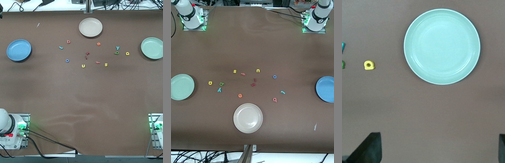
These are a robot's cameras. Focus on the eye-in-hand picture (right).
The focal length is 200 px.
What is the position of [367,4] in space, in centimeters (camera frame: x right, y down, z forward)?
(-14.6, -20.2, 53.5)

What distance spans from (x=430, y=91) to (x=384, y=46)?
0.579ft

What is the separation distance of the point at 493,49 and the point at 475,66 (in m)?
0.070

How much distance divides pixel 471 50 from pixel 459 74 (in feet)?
0.243

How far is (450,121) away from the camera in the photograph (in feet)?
1.963

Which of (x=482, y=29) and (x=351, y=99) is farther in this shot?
(x=351, y=99)

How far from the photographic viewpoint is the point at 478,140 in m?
0.603

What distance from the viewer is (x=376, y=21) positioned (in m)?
0.544

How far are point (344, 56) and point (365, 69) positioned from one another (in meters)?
0.067

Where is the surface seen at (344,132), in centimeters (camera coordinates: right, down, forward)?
(-23.4, 15.2, 65.7)

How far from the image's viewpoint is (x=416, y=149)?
0.641 meters

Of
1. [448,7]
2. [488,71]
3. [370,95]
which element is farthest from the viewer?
[370,95]

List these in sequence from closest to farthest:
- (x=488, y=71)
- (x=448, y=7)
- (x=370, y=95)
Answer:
(x=448, y=7), (x=488, y=71), (x=370, y=95)

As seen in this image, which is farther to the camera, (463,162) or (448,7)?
(463,162)

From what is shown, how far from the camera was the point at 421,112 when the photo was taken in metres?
0.602

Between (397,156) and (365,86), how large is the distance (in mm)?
241

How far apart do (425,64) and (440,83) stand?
66mm

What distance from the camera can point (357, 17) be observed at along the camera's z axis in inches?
21.60

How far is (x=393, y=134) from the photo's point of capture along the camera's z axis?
25.04 inches

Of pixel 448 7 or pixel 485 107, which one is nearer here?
pixel 448 7

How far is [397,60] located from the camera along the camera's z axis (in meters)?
0.567

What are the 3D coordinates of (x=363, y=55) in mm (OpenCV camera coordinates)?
(-162, -74, 577)

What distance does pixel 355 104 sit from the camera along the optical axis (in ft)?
2.048
